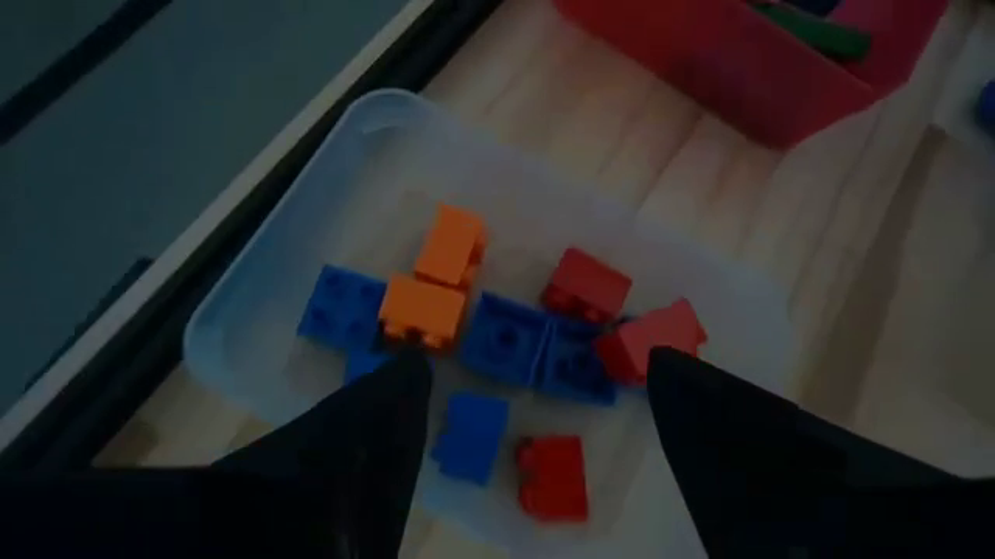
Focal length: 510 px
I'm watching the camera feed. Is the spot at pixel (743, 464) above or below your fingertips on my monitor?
Below.
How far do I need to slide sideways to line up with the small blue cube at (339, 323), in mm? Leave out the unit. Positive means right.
-77
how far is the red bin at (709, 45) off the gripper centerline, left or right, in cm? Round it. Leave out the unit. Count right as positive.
+9
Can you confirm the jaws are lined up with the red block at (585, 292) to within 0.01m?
No.
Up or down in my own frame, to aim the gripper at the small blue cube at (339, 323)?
down
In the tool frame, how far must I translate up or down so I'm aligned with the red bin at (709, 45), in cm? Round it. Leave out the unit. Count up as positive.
+8
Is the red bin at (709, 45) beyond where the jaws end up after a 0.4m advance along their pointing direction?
No.
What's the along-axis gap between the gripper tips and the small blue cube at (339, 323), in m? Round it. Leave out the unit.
0.09
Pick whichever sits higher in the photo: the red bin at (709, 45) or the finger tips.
The red bin at (709, 45).
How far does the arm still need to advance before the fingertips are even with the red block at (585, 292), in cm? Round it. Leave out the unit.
10
